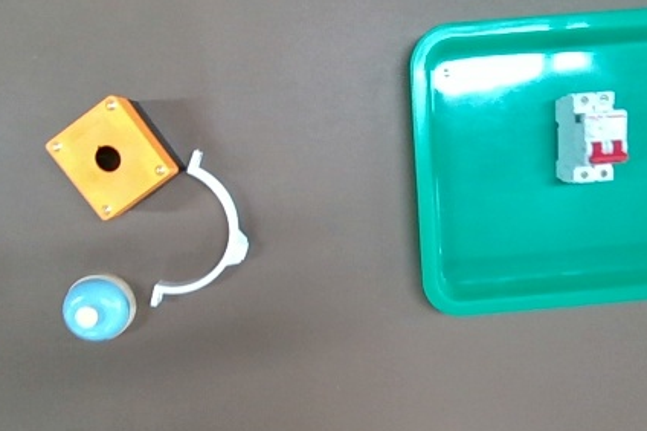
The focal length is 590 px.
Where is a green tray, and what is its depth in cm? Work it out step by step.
Pixel: (518, 239)
Edges: (591, 12), (613, 302)
Size in the image = sqrt((613 - 591)^2 + (302 - 12)^2) = 291 px
True size ≈ 26.3 cm
Distance = focal length * true size / size in the image = 590 * 26.3 / 291 = 53.3 cm
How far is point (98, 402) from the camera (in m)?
0.597
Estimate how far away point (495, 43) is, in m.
0.521
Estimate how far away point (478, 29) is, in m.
0.504
